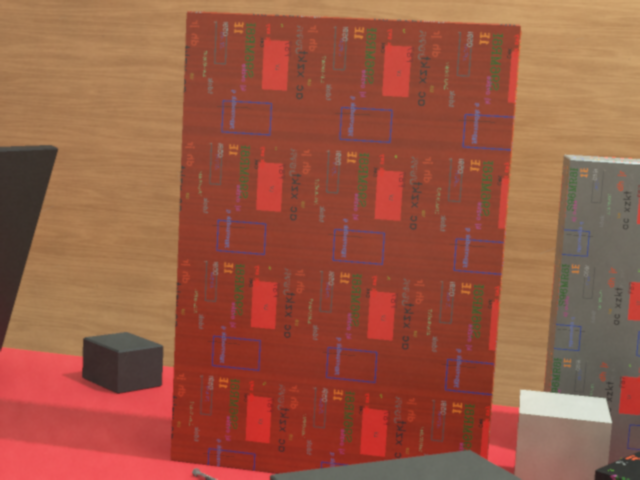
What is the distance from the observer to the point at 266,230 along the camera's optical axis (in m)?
0.650

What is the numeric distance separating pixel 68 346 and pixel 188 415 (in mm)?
551

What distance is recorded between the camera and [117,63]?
1135 millimetres

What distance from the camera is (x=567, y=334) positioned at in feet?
2.342

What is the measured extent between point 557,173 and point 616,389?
1.215ft

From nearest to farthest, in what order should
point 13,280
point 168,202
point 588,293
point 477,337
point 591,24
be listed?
point 477,337 → point 588,293 → point 13,280 → point 591,24 → point 168,202

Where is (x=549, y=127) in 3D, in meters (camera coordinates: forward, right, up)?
(1.039, 0.225, 0.110)

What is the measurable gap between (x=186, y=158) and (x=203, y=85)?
0.151ft

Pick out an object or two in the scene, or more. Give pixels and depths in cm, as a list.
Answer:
- box (339, 238): 64.2 cm

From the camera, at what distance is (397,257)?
63.7 centimetres

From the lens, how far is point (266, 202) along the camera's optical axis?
25.52 inches

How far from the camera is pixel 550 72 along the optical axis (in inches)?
40.66

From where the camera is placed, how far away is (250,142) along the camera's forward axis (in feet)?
2.118

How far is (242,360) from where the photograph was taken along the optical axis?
0.664 m

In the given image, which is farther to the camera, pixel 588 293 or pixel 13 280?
pixel 13 280

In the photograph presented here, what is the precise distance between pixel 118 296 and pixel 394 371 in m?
0.587

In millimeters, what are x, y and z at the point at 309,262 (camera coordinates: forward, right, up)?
(648, -6, -14)

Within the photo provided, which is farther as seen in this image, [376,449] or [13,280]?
[13,280]
